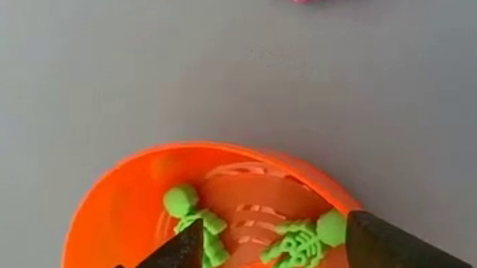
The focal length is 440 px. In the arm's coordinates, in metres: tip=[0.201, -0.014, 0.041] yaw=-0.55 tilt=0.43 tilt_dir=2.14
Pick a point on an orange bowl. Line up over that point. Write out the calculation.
Orange bowl: pixel (263, 187)
Spot straight below the gripper: (311, 187)
Error right in the picture ≈ -0.018 m
Error up in the picture ≈ -0.002 m
Picture right, in the arm's axes = (cos(yaw), sin(yaw)) = (cos(-0.55), sin(-0.55)) = (0.853, -0.523)
Picture up, in the arm's axes = (-sin(yaw), cos(yaw)) = (0.523, 0.853)
Move = error right × picture right + error up × picture up = -0.018 × (0.853, -0.523) + (-0.002) × (0.523, 0.853) = (-0.016, 0.008) m
New position = tip + move = (0.201, -0.014) + (-0.016, 0.008) = (0.185, -0.006) m
Length of the move = √((-0.016)² + 0.008²) = 0.018 m
Lined up before the move (within 0.02 m)? 0.018 < 0.02, so yes
